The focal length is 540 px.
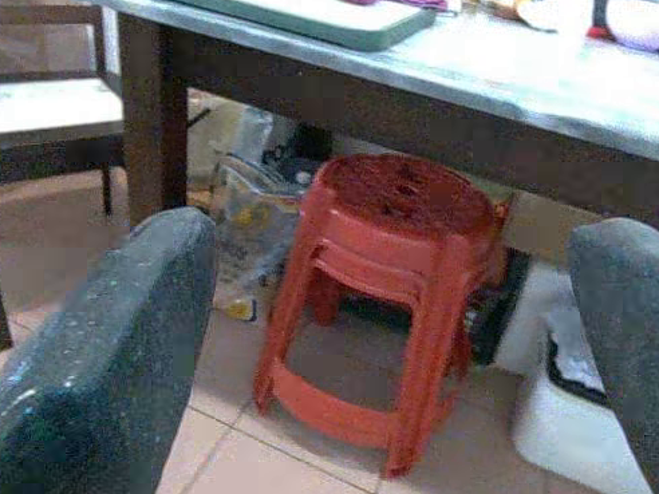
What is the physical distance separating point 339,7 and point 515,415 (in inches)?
31.48

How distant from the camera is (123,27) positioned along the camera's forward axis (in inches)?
25.36

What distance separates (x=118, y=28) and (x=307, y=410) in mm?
631

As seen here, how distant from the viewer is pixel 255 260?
1144 millimetres

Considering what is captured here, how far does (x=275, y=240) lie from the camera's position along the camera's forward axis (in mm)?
1103

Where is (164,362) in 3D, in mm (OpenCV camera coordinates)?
(-22, 16, 75)

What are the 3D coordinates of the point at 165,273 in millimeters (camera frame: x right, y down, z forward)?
(-23, 4, 76)

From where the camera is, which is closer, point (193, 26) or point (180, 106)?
point (193, 26)

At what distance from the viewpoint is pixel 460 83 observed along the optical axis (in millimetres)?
491

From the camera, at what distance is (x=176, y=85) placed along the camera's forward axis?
0.688 meters

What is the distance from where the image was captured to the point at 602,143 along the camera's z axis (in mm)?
463

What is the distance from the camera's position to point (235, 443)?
0.966 m

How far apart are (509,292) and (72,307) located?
44.66 inches

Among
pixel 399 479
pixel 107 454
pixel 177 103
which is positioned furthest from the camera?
pixel 399 479

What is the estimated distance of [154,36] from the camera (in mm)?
633

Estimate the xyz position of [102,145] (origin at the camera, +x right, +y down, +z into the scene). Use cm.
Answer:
(-39.4, -17.7, 94.9)

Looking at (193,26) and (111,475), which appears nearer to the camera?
(111,475)

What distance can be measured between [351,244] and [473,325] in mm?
510

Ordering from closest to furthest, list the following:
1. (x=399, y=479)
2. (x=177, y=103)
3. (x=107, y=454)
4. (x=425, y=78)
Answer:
(x=107, y=454), (x=425, y=78), (x=177, y=103), (x=399, y=479)

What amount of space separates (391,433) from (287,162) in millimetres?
638

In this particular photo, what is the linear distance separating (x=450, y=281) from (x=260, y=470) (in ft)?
1.519

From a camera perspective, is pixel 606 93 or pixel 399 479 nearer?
pixel 606 93

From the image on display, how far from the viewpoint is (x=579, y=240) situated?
9.4cm
